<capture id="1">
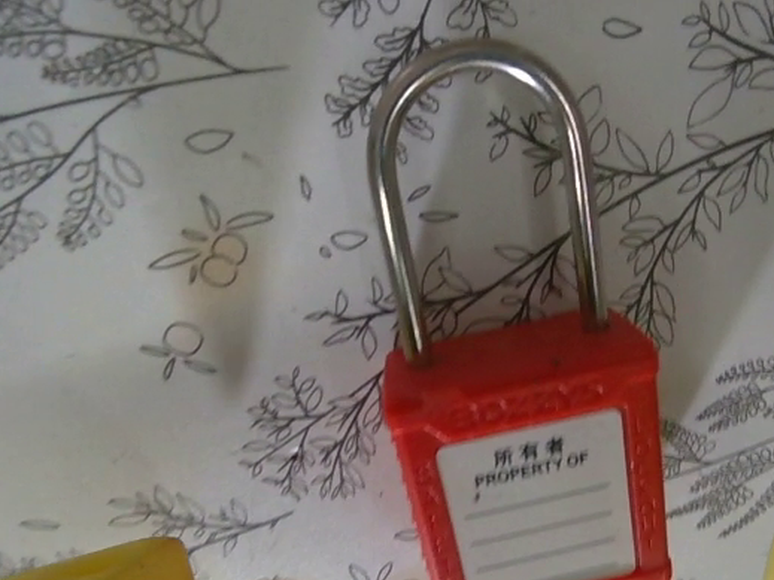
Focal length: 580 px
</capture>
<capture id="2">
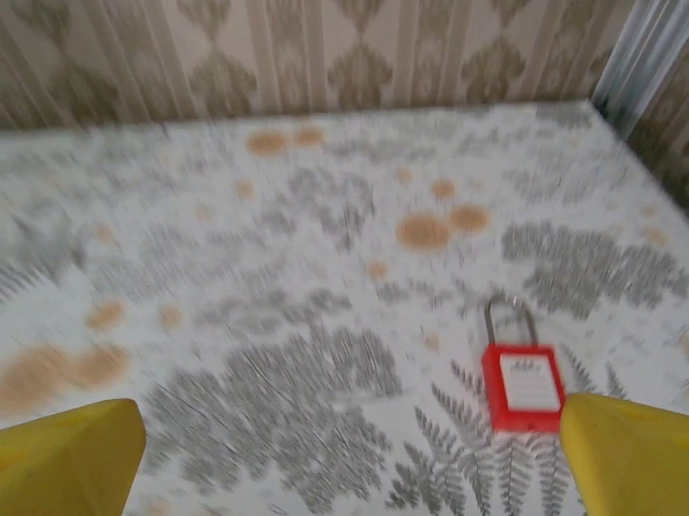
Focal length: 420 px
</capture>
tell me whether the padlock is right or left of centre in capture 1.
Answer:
Right.
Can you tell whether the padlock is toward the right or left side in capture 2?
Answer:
Right.
